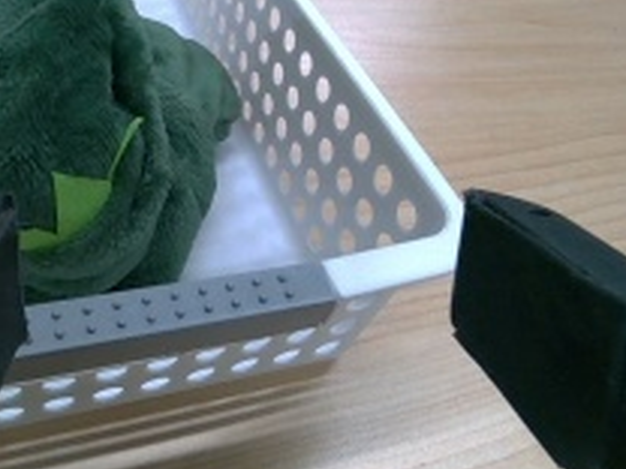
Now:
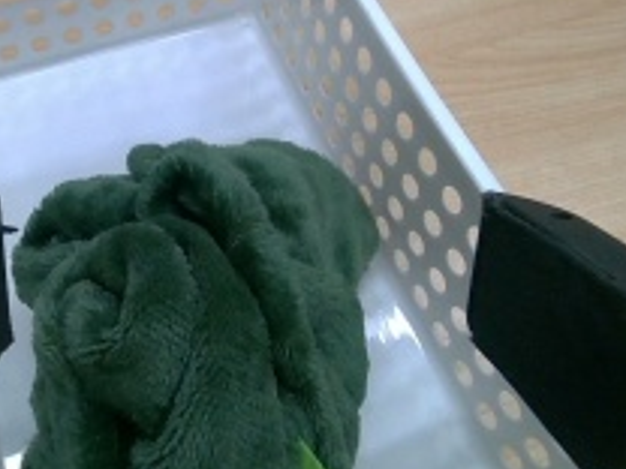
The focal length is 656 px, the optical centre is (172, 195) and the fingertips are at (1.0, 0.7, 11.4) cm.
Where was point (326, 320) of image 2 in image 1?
[177, 124]
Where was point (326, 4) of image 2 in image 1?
out of view
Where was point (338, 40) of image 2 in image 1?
out of view
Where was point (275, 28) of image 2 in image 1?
out of view
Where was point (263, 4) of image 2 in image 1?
out of view
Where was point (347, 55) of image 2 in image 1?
out of view
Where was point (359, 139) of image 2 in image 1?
[245, 57]
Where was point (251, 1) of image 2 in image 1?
out of view
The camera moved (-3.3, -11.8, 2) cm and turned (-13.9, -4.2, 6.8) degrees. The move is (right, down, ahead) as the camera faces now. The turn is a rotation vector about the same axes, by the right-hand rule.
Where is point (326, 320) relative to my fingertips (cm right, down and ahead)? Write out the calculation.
Same point in image 1: (177, 124)
Lens distortion: small
With the camera's turn undone = (177, 124) rotated by (13.9, 4.2, -6.8) degrees = (208, -48)
Disparity in y = -48 - 320 = -368 px
Pixels from centre = -48 - 195 = -243 px
Depth = (focal length × move down - pixels from centre × move ahead) / disparity = (656 × (-11.8) - (-243) × 2) / (-368) = (-7740.8 - (-486)) / (-368) = -7254.8 / (-368) = 19.7 cm
Right of the camera = (x - centre x) × depth / focal length = (326 - 172) × 19.7 / 656 = 4.6 cm
Down from the camera = (y - centre y) × depth / focal length = (320 - 195) × 19.7 / 656 = 3.8 cm
Offset = (right, down, depth) - fingertips = (4.6, 3.8, 19.7) - (1.0, 0.7, 11.4) = (3.6, 3.1, 8.3) cm
Would the fingertips close on that exact spot? no
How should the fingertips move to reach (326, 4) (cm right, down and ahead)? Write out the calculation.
Same point in image 1: out of view, so can't triangulate
Depth by eye ≈ 23.4 cm
Right of the camera = (x - centre x) × depth / focal length = (326 - 172) × 23.4 / 656 = 5.5 cm
Down from the camera = (y - centre y) × depth / focal length = (4 - 195) × 23.4 / 656 = -6.8 cm
Offset = (right, down, depth) - fingertips = (5.5, -6.8, 23.4) - (1.0, 0.7, 11.4) = (4.5, -7.5, 12.0) cm
Would the fingertips close on that exact spot? no
